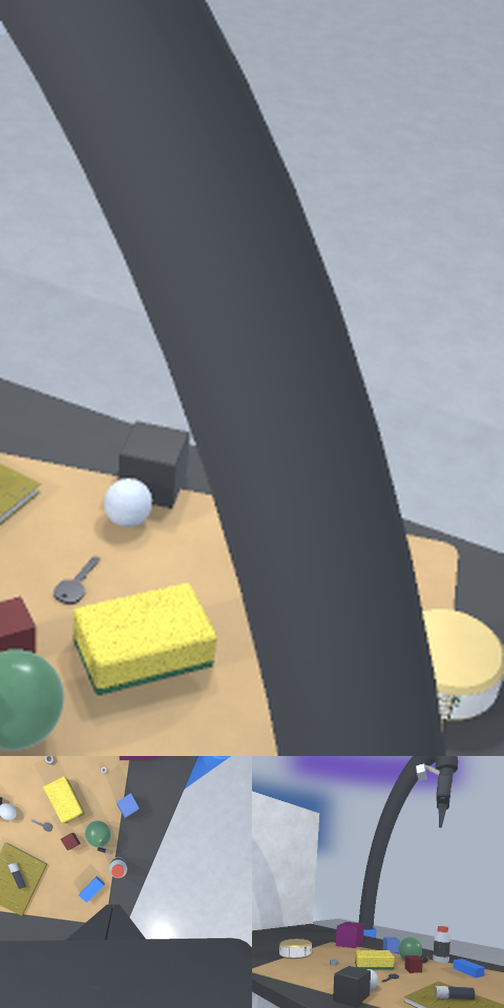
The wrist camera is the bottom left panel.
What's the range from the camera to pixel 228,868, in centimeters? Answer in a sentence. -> The depth is 141.6 centimeters.
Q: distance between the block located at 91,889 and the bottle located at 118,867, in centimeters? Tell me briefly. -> roughly 13.1 centimeters
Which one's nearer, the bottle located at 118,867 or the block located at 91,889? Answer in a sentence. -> The bottle is nearer the lens.
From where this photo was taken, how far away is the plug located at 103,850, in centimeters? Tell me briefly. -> About 52.1 centimeters.
